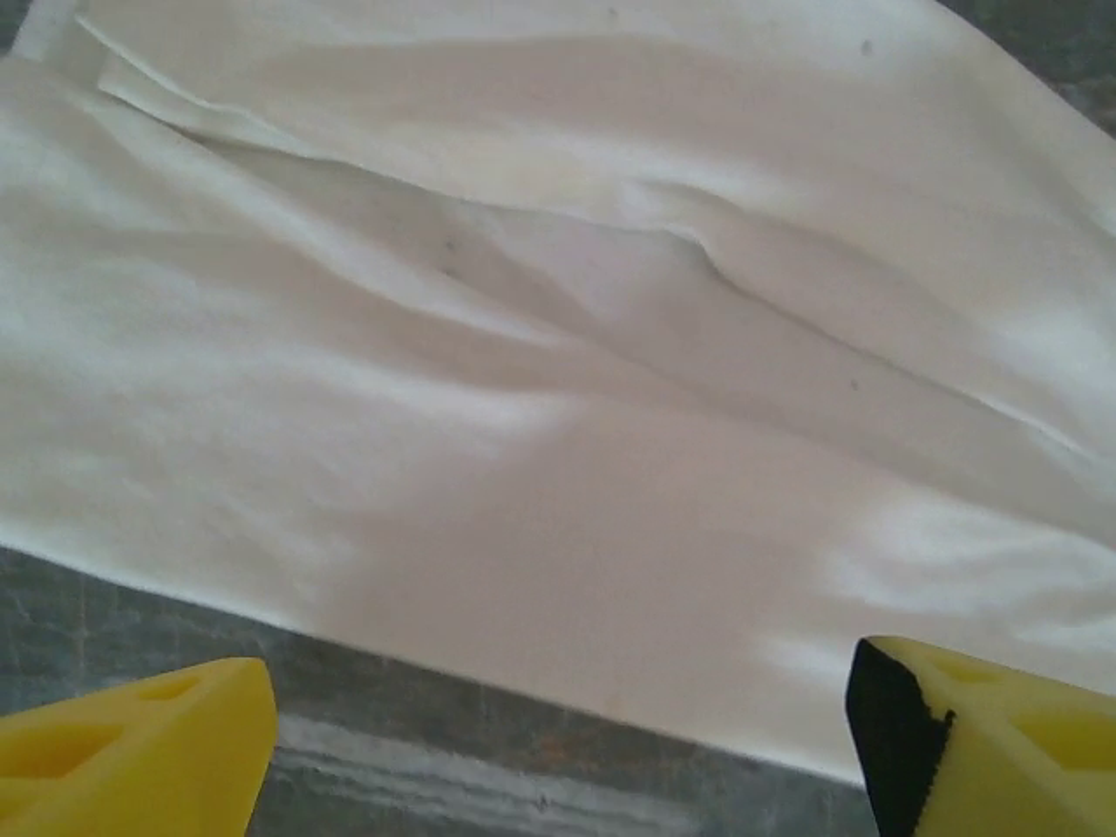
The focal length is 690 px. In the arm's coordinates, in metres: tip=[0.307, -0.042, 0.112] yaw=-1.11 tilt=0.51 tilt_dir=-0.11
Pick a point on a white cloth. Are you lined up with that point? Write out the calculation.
White cloth: pixel (710, 382)
Going straight down, the gripper lands at: (457, 535)
Offset right in the image ≈ 0.078 m
Offset up in the image ≈ 0.042 m
Image right, in the arm's axes = (cos(yaw), sin(yaw)) = (cos(-1.11), sin(-1.11)) = (0.445, -0.896)
Image up, in the arm's axes = (-sin(yaw), cos(yaw)) = (0.896, 0.445)
Move = offset right · image right + offset up · image up = 0.078 · (0.445, -0.896) + 0.042 · (0.896, 0.445) = (0.072, -0.051) m
Target = tip + move = (0.307, -0.042) + (0.072, -0.051) = (0.379, -0.093) m
Length of the move = √(0.072² + (-0.051)²) = 0.088 m
Lined up (within 0.02 m)? 0.088 ≥ 0.02, so no
